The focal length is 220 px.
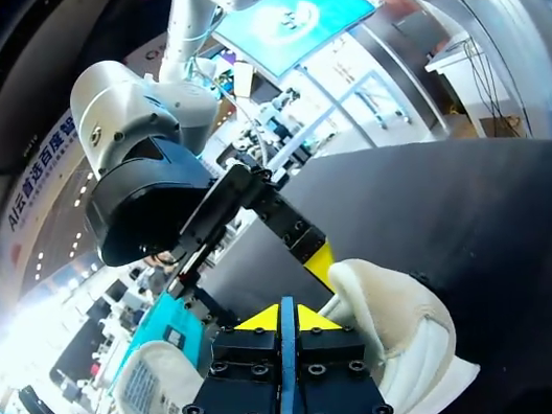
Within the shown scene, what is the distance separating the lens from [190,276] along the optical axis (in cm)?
17.4

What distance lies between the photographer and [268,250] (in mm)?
567

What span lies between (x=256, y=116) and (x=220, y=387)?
309.3cm

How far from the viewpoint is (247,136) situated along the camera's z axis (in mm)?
2695

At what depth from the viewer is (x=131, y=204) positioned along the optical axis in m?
0.091

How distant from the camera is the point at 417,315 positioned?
0.067 meters

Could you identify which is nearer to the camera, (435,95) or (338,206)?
(338,206)

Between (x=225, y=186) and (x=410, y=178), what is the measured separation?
28.3 centimetres

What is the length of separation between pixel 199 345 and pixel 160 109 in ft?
1.697

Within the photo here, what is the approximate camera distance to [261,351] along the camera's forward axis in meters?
0.069

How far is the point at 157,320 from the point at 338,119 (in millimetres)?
4182

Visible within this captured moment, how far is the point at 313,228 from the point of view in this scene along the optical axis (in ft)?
0.443

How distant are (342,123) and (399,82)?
251.6cm

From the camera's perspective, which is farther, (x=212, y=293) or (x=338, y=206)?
(x=212, y=293)

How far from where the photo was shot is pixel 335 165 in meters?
0.633

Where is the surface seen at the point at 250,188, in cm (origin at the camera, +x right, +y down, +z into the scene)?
(-1.6, -1.2, 14.0)

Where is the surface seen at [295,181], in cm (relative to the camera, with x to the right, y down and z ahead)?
(7.8, -10.4, 89.3)

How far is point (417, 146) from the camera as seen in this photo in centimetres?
32.8

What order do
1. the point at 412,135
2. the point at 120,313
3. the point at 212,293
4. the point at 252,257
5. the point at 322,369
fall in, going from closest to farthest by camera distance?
the point at 322,369
the point at 252,257
the point at 212,293
the point at 412,135
the point at 120,313

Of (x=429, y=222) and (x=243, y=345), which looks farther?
(x=429, y=222)

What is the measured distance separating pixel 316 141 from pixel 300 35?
323.2 cm

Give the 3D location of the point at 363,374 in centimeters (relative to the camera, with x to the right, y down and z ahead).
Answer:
(2.9, 5.7, 5.5)

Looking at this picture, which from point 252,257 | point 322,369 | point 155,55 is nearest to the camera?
point 322,369
